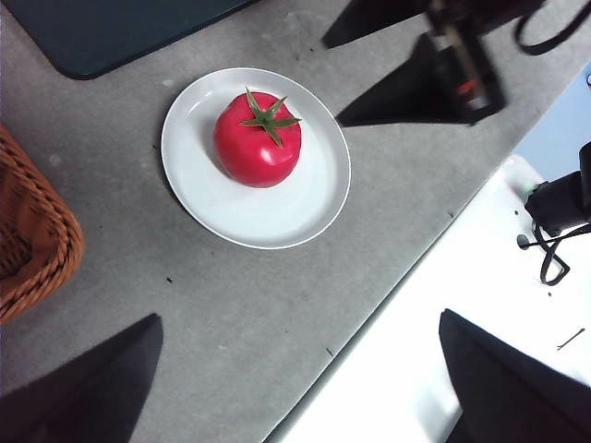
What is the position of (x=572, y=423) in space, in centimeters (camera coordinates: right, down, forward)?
(4.4, 3.3, 6.9)

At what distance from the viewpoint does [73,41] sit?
0.377 metres

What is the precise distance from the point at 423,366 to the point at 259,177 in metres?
0.249

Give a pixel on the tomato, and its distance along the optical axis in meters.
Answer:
[258,138], 0.358 meters

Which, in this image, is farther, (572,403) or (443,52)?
(443,52)

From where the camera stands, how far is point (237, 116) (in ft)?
1.186

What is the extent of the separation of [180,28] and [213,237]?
21.7 cm

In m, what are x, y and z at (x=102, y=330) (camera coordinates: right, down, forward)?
(-0.156, 0.085, 0.329)

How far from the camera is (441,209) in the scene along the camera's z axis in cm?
48.9

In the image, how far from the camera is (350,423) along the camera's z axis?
379 millimetres

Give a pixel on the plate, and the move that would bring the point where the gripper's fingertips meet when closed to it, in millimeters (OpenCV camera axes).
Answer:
(306, 217), offset (3, -34, 294)

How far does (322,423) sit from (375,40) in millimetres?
439

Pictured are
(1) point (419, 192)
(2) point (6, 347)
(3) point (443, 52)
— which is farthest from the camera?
(1) point (419, 192)

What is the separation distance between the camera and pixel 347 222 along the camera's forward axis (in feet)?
1.439

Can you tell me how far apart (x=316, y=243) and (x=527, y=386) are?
340mm

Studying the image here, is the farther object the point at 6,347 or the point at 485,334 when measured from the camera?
the point at 6,347

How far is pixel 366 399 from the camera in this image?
39.0 cm

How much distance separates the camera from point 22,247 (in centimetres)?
31.7

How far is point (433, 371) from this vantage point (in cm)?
42.4
